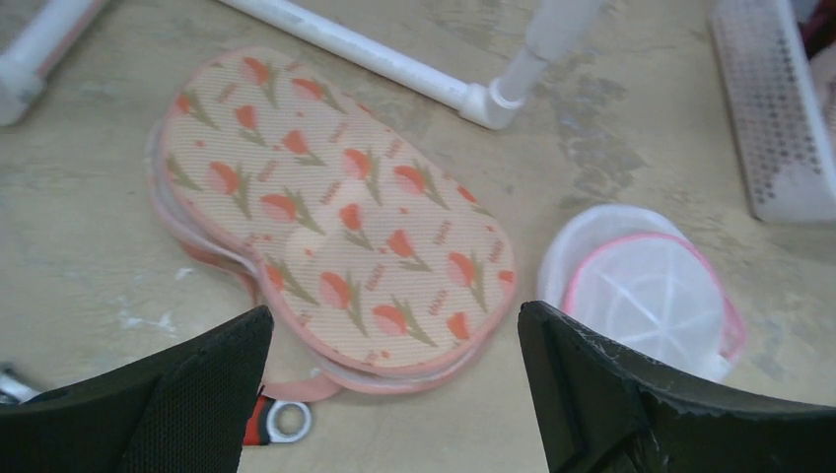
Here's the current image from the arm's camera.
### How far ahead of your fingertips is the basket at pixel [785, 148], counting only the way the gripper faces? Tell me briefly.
Approximately 24.7 cm.

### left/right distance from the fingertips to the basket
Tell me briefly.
About 34.6 cm to the right.

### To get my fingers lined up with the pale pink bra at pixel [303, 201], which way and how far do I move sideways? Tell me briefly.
8.4 cm to the left, more or less.

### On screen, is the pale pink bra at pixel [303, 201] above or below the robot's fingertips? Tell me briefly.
In the picture, the pale pink bra at pixel [303, 201] is above the robot's fingertips.

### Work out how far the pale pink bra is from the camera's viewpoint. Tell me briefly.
Depth: 31.9 cm.

